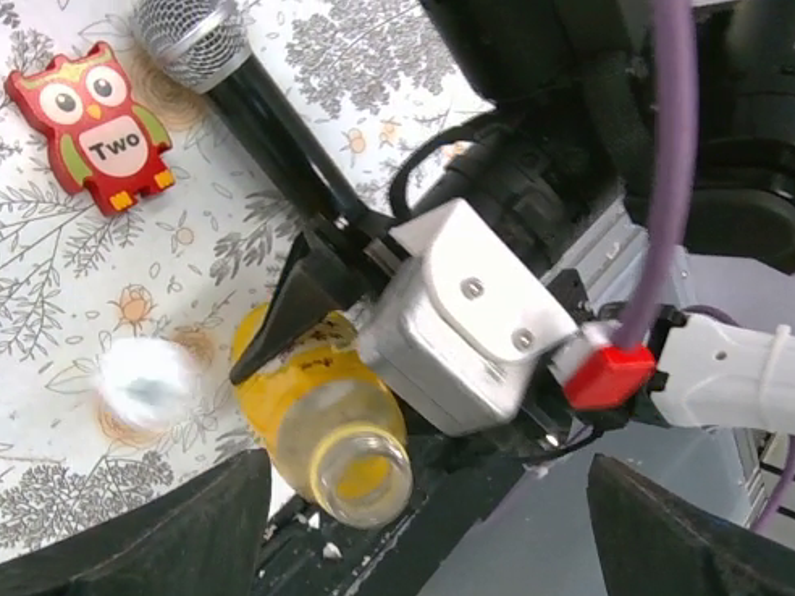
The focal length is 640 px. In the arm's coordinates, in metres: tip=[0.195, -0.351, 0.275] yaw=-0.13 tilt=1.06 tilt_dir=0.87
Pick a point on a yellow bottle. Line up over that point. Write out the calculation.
Yellow bottle: pixel (327, 419)
Where the gripper would land: (311, 446)
Offset right in the image ≈ 0.012 m
Offset up in the image ≈ 0.007 m
Image right, in the arm's axes = (cos(yaw), sin(yaw)) = (cos(-0.13), sin(-0.13)) = (0.992, -0.130)
Image up, in the arm's axes = (-sin(yaw), cos(yaw)) = (0.130, 0.992)
Move = offset right * image right + offset up * image up = 0.012 * (0.992, -0.130) + 0.007 * (0.130, 0.992) = (0.013, 0.005) m
Goal = tip + move = (0.195, -0.351) + (0.013, 0.005) = (0.208, -0.346) m
Distance to move = sqrt(0.013^2 + 0.005^2) = 0.014 m
Lined up already (within 0.02 m)? 0.014 < 0.02, so yes
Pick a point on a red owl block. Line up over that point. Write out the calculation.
Red owl block: pixel (109, 142)
Where the gripper would land: (311, 446)
Offset right in the image ≈ -0.005 m
Offset up in the image ≈ 0.129 m
Image right, in the arm's axes = (cos(yaw), sin(yaw)) = (cos(-0.13), sin(-0.13)) = (0.992, -0.130)
Image up, in the arm's axes = (-sin(yaw), cos(yaw)) = (0.130, 0.992)
Move = offset right * image right + offset up * image up = -0.005 * (0.992, -0.130) + 0.129 * (0.130, 0.992) = (0.012, 0.129) m
Goal = tip + move = (0.195, -0.351) + (0.012, 0.129) = (0.207, -0.222) m
Distance to move = sqrt(0.012^2 + 0.129^2) = 0.130 m
Lined up already (within 0.02 m)? 0.130 >= 0.02, so no
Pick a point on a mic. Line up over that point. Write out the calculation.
Mic: pixel (194, 37)
Where the gripper would land: (311, 446)
Offset right in the image ≈ 0.025 m (as if seen from straight overhead; perspective puts the point's pixel left of the landing spot)
Offset up in the image ≈ 0.177 m
Image right, in the arm's axes = (cos(yaw), sin(yaw)) = (cos(-0.13), sin(-0.13)) = (0.992, -0.130)
Image up, in the arm's axes = (-sin(yaw), cos(yaw)) = (0.130, 0.992)
Move = offset right * image right + offset up * image up = 0.025 * (0.992, -0.130) + 0.177 * (0.130, 0.992) = (0.048, 0.172) m
Goal = tip + move = (0.195, -0.351) + (0.048, 0.172) = (0.243, -0.179) m
Distance to move = sqrt(0.048^2 + 0.172^2) = 0.179 m
Lined up already (within 0.02 m)? 0.179 >= 0.02, so no
